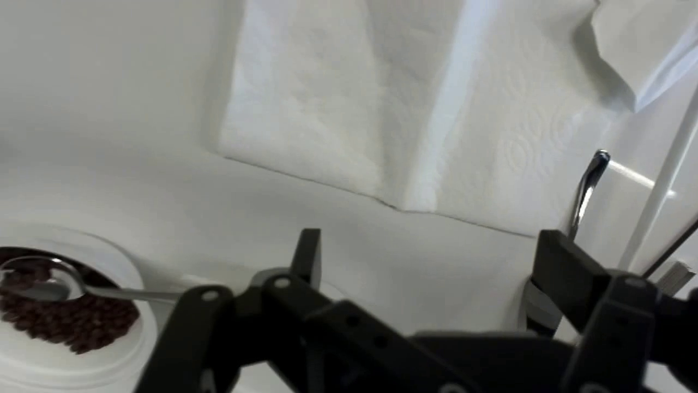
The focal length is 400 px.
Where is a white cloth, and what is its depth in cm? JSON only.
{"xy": [434, 105], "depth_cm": 28.7}
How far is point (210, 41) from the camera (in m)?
0.253
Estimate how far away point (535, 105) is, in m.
0.292
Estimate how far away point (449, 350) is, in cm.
8.9
